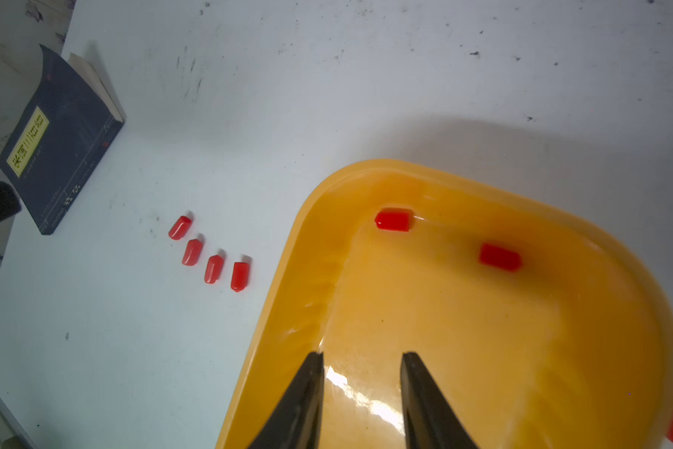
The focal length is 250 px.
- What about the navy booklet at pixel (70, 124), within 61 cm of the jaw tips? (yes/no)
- Yes
